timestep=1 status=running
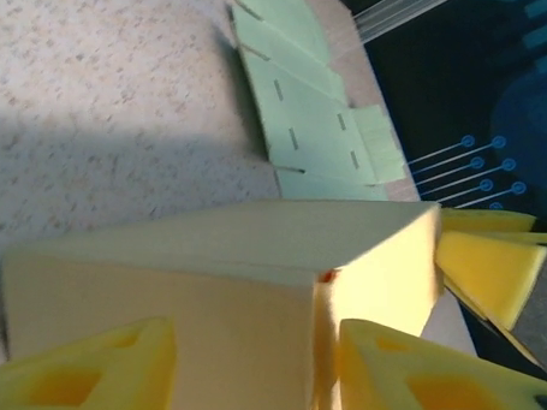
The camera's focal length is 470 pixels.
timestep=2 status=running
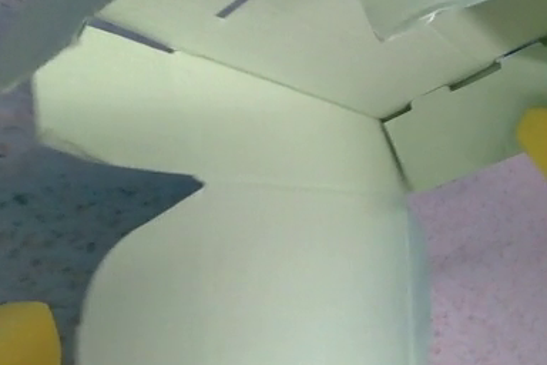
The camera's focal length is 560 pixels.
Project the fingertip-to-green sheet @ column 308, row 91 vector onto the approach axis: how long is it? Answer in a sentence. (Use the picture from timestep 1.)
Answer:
Along where the gripper points, the separation between its tips and the green sheet @ column 308, row 91 is 37.6cm.
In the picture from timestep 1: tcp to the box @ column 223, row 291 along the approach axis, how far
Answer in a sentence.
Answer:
Counting only the direction the gripper points, the box @ column 223, row 291 is ahead of the jaw tips by 0.9cm.
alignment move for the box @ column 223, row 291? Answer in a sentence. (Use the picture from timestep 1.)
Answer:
Depth aside, aligning with the box @ column 223, row 291 needs a move of 0.7cm left and 0.5cm up.
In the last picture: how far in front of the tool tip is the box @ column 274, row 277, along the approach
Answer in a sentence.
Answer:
Along the gripper's pointing direction, the box @ column 274, row 277 lies ahead of the fingertips by 7.5cm.
